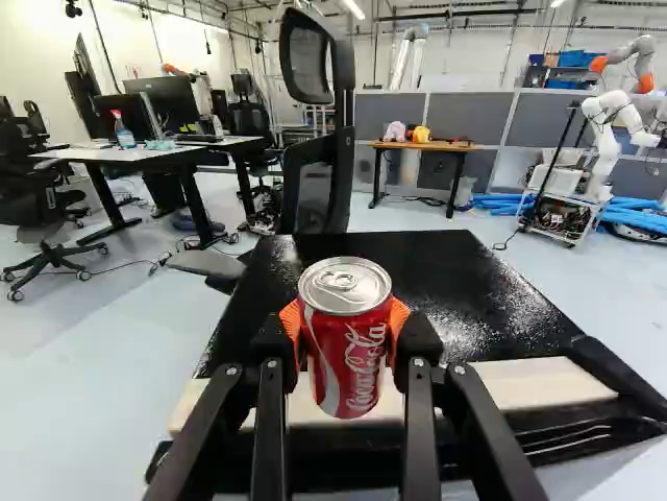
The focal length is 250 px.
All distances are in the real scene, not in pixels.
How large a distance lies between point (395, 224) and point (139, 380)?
88.38 inches

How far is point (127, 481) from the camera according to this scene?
0.782 meters

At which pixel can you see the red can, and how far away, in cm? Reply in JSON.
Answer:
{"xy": [347, 360], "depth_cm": 14.8}

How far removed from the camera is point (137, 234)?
7.753ft

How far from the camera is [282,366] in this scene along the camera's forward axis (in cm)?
12.6

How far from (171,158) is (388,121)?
2340 mm

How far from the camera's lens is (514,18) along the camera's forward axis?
4996mm

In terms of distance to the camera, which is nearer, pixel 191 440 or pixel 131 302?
pixel 191 440

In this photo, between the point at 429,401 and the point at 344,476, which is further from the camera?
the point at 344,476

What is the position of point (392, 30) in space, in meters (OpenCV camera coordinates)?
(1.086, -5.111, 5.479)

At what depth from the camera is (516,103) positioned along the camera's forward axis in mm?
2413

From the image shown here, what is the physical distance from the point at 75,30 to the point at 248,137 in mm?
5029

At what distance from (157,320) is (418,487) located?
67.65 inches

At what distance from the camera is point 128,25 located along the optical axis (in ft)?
15.874

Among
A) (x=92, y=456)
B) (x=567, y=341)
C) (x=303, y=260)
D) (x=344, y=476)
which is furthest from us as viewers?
(x=92, y=456)

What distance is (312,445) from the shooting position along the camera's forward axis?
220 mm

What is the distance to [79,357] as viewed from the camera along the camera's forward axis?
46.74 inches

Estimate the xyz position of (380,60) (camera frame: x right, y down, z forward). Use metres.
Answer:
(0.875, -4.698, 5.806)
